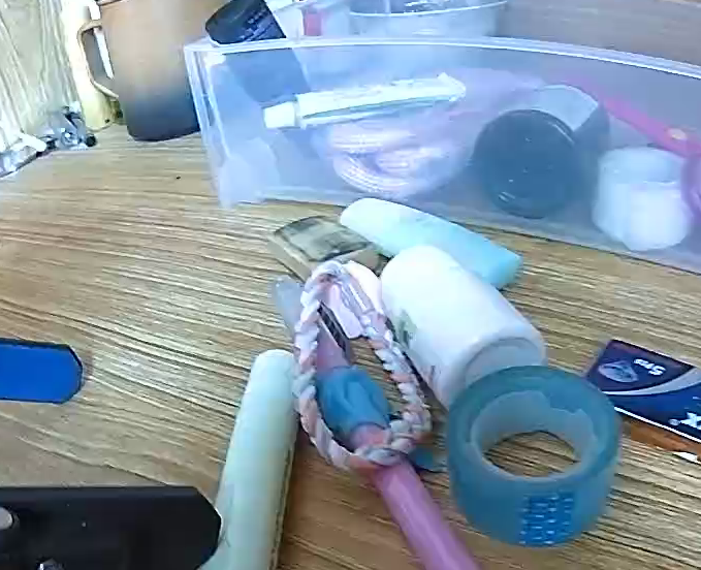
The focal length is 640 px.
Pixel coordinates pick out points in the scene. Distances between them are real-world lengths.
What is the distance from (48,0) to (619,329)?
1.806ft

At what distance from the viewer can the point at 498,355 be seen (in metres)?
0.144

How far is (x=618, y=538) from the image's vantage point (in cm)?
12.0

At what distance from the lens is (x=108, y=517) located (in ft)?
0.328

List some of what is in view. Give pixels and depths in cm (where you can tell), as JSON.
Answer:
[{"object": "braided cord", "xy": [351, 385]}, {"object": "brown mug", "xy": [160, 39], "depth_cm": 36.3}, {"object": "pale green tube", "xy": [243, 530], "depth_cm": 12.6}, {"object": "teal tape roll", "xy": [532, 452], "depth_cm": 14.5}, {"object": "white pill bottle", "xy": [459, 323], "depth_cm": 14.9}]

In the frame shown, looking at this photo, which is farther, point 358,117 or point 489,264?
point 358,117

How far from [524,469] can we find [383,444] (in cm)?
3.5

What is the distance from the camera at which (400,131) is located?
23.0 cm

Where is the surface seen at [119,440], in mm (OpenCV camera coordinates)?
(-69, 41, 176)

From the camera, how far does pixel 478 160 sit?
0.723ft

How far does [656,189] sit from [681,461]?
9.4cm

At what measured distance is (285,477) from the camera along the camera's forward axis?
0.468ft

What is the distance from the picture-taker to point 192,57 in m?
0.252

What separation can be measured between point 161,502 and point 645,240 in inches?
6.73

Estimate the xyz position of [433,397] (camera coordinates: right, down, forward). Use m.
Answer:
(0.021, 0.029, 0.163)

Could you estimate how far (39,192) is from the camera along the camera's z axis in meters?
0.388

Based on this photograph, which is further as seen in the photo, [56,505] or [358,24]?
[358,24]

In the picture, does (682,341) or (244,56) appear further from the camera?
(244,56)
